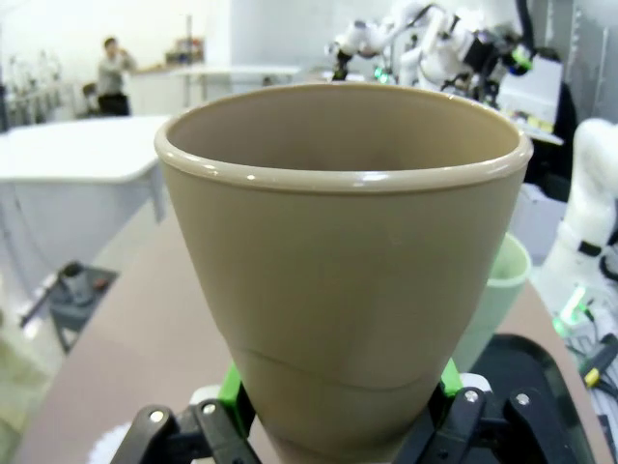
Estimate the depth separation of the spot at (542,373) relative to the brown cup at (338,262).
10.6in.
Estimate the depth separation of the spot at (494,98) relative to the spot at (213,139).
14.9in.
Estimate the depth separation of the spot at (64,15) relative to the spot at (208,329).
111.6in.
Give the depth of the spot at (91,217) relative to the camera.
80.1in.
